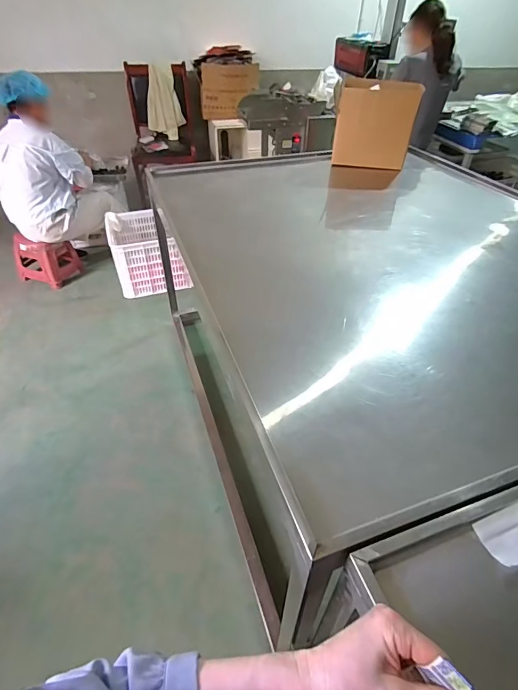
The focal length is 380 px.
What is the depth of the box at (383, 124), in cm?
144.7
